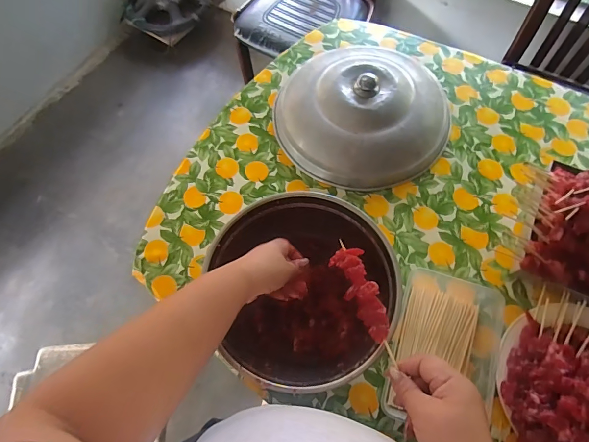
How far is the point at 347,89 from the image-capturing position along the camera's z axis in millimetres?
718

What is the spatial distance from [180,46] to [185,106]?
31.6 centimetres

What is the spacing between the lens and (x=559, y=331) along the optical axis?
22.17 inches

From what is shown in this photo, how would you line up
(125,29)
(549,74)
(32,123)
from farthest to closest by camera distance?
(125,29), (32,123), (549,74)

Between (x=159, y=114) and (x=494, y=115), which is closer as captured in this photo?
(x=494, y=115)

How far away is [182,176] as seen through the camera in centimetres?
74.4

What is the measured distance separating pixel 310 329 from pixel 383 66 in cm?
52.1

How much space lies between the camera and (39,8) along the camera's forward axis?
5.244 ft

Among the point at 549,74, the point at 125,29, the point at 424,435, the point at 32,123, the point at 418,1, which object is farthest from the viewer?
the point at 125,29

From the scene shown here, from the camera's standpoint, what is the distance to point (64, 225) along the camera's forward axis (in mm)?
1468

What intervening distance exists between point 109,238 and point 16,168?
1.738 ft

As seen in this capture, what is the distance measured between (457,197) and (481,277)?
0.156 m

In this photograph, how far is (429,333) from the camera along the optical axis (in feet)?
1.974

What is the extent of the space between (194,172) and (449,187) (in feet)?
1.665

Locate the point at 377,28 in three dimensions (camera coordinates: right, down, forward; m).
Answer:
(0.202, -0.471, 0.897)

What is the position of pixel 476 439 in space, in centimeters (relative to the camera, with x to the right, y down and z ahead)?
(16.0, 19.3, 32.3)

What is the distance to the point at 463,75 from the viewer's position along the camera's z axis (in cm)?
82.3

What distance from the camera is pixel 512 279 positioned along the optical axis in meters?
0.649

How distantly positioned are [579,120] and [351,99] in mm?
495

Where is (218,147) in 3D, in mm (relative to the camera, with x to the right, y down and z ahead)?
(-159, -154, 767)

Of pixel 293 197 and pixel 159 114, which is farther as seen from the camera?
pixel 159 114

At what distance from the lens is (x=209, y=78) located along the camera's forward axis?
5.896 ft

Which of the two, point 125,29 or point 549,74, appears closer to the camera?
point 549,74
